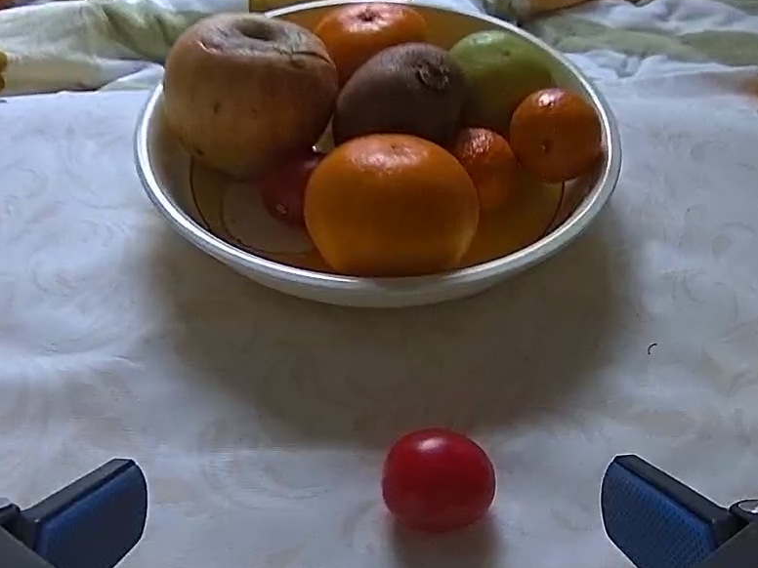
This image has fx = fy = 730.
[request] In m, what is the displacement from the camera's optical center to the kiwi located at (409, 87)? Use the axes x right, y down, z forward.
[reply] [0.013, -0.077, 0.255]
